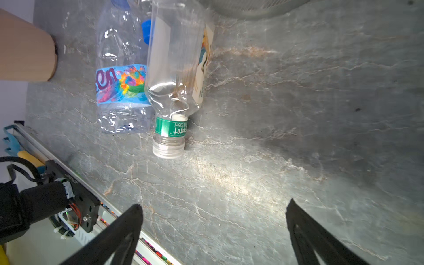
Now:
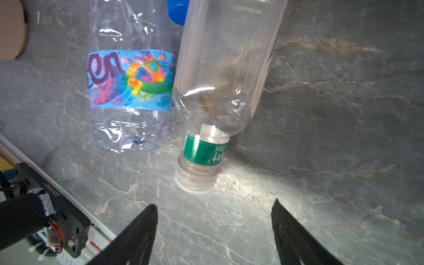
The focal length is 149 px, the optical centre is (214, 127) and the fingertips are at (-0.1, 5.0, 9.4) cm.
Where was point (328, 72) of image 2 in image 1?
[249, 69]
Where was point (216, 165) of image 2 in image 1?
[178, 137]
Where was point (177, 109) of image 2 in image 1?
[150, 101]
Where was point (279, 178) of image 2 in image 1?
[226, 147]
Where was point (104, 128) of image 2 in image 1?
[105, 117]
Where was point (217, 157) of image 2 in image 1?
[177, 131]
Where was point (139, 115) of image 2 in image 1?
[128, 107]
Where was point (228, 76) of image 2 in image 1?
[176, 74]
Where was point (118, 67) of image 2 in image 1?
[114, 77]
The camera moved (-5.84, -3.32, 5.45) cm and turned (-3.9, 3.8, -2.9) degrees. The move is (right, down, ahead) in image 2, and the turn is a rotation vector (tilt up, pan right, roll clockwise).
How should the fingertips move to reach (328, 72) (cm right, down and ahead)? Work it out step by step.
In image 1: (249, 69)
Lens distortion: small
Corrected for the turn = (249, 69) rotated by (3.9, -3.8, 2.9) degrees = (243, 60)
Parallax in x = 243 − 328 = -85 px
Pixels from centre = 243 − 214 = 29 px
Depth = (focal length × move right − pixels from centre × move ahead) / parallax = (149 × (-5.84) − 29 × 5.45) / (-85) = (-870.16 − 158.05) / (-85) = -1028.21 / (-85) = 12.1 cm
Right of the camera ≈ 9.3 cm
Down from the camera ≈ -4.2 cm
From the fingertips = (right, down, depth) − fingertips = (9.3, -4.2, 12.1) − (-0.1, 5.0, 9.4) = (9.4, -9.2, 2.7) cm
If I closed now, would that point be between the fingertips? no
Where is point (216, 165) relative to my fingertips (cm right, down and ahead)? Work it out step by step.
In image 1: (178, 137)
Lens distortion: small
Corrected for the turn = (178, 137) rotated by (3.9, -3.8, 2.9) degrees = (167, 125)
Parallax in x = 167 − 216 = -49 px
Pixels from centre = 167 − 214 = -47 px
Depth = (focal length × move right − pixels from centre × move ahead) / parallax = (149 × (-5.84) − (-47) × 5.45) / (-49) = (-870.16 − (-256.15)) / (-49) = -614.01 / (-49) = 12.5 cm
Right of the camera ≈ 0.2 cm
Down from the camera ≈ 3.0 cm
From the fingertips = (right, down, depth) − fingertips = (0.2, 3.0, 12.5) − (-0.1, 5.0, 9.4) = (0.3, -2.0, 3.1) cm
If I closed now, would that point be between the fingertips? no
